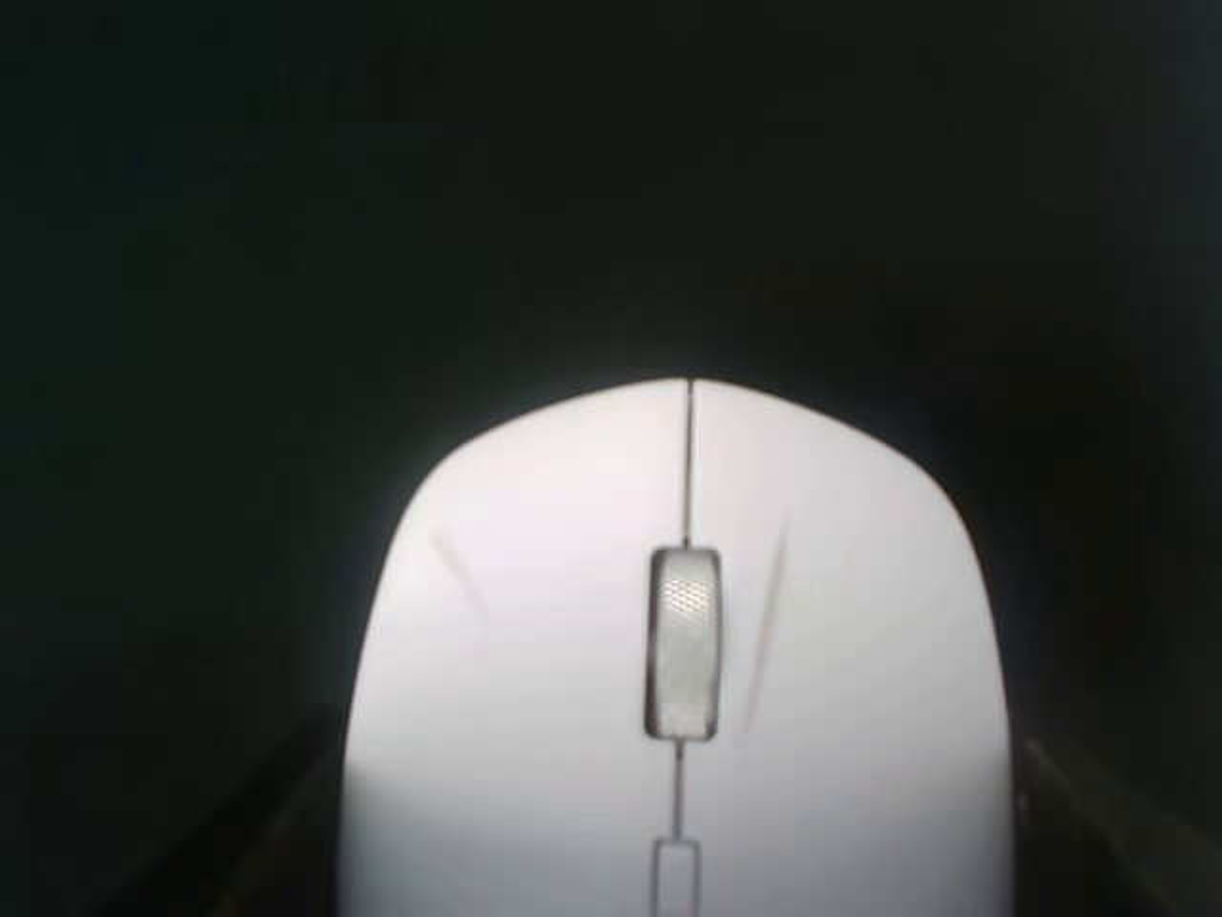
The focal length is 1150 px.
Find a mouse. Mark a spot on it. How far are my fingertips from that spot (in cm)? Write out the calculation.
Where the fingertips would meet: pixel (653, 748), depth ~ 12.4 cm
Mouse: pixel (680, 667), depth ~ 10.3 cm
Forward = object depth - fingertip depth = 10.3 - 12.4 = -2.1 cm
Right of the fingertips ~ 0.2 cm
Down from the fingertips ~ -1.2 cm
Straight-line distance = sqrt(forward**2 + right**2 + down**2) = sqrt((-2.1)**2 + 0.2**2 + (-1.2)**2) = 2.4 cm
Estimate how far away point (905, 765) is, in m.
0.10
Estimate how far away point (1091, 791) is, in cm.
9.3
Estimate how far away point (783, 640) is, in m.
0.10
